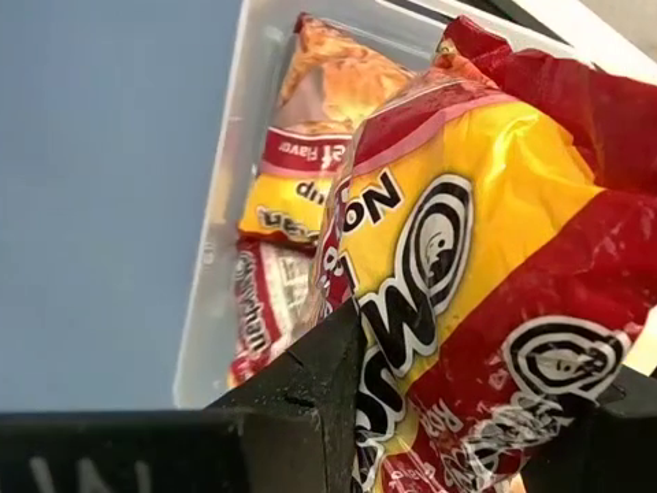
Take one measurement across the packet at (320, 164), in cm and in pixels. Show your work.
Actual size ≈ 10.0 cm
Endpoints: (297, 246), (355, 42)
Size in pixels = √((355 − 297)² + (246 − 42)²) = 212 px
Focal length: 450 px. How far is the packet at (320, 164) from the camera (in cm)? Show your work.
Distance from the camera = focal length × actual size / size in pixels = 450 × 10.0 / 212 = 21.2 cm
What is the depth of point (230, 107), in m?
0.230
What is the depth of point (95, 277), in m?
0.247
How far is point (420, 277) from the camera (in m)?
0.080
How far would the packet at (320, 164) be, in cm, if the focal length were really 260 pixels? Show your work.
Distance from the camera = focal length × actual size / size in pixels = 260 × 10.0 / 212 = 12.3 cm
